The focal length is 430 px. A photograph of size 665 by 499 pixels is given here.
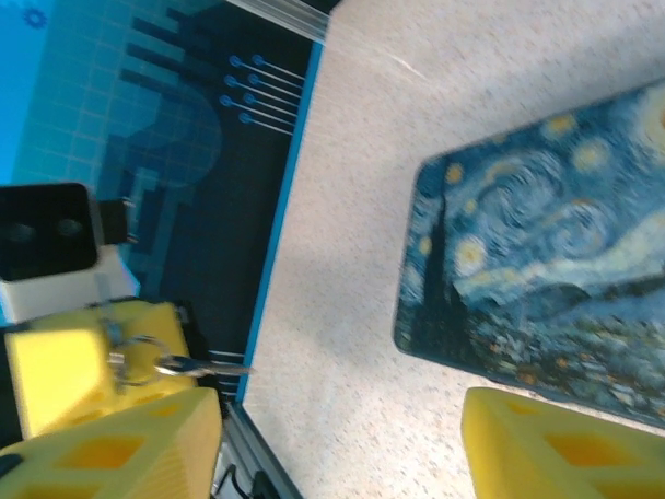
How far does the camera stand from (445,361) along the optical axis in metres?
0.23

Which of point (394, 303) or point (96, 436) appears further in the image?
point (394, 303)

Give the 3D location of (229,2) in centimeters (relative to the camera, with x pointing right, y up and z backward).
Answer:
(-18.1, 43.3, -74.6)

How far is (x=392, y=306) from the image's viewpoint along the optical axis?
0.41 meters

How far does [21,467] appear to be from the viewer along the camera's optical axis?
2.42 inches

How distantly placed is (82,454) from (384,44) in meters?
0.57

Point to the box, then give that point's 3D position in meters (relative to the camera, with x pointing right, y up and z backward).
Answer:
(551, 256), at (0.098, -0.003, -0.189)

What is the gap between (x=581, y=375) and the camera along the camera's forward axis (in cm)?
16.7

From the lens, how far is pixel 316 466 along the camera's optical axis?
0.47 metres

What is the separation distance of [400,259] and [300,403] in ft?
0.80

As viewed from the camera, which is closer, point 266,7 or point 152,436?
point 152,436

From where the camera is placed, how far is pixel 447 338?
23.5 cm

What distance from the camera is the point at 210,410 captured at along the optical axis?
3.50 inches

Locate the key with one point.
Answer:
(201, 367)

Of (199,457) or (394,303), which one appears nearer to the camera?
(199,457)

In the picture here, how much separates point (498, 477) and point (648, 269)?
0.395 feet

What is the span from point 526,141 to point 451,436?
21.6cm

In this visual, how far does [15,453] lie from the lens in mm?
65

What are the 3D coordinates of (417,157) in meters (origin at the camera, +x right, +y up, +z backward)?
(0.085, 0.092, -0.427)
